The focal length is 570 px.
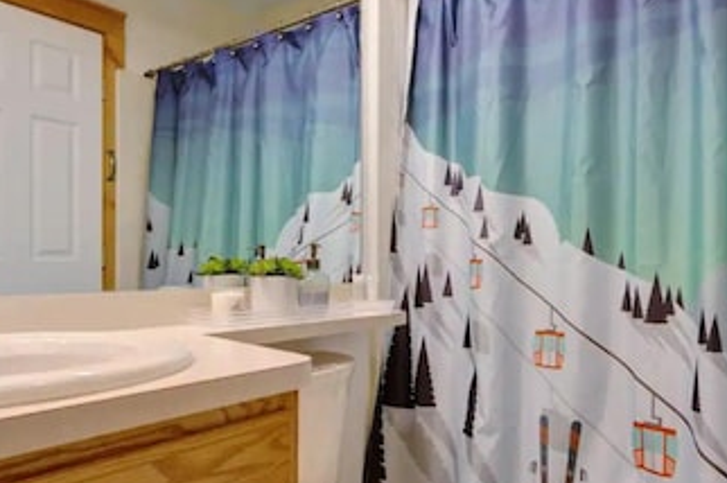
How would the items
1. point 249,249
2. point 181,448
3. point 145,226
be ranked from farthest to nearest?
1. point 249,249
2. point 145,226
3. point 181,448

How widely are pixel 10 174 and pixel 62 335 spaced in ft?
1.09

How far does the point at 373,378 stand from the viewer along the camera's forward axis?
1.73 m

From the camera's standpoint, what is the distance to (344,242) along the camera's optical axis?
1.69 metres

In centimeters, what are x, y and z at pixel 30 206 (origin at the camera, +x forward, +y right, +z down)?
(109, -62, -6)

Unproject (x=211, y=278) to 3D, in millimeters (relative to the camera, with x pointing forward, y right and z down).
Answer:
(1335, -353, 91)

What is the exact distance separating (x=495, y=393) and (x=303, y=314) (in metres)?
0.61

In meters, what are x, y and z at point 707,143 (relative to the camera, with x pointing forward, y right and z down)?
(1.32, 0.79, -0.22)

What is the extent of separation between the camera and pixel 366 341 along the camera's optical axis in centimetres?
160

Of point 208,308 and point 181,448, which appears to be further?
point 208,308

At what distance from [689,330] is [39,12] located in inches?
60.4

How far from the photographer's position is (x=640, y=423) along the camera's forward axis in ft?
4.50

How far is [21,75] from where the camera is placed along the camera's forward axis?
109cm

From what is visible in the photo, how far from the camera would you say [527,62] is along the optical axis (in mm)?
1600

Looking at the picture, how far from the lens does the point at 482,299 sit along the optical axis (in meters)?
1.61

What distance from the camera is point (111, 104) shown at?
4.03ft

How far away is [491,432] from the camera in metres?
1.57

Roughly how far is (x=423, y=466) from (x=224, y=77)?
1223 millimetres

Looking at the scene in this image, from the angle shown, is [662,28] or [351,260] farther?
[351,260]

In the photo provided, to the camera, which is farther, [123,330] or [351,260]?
[351,260]

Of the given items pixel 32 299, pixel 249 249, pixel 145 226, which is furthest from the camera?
pixel 249 249

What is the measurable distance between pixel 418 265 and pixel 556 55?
0.68m

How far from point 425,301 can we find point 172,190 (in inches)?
30.5
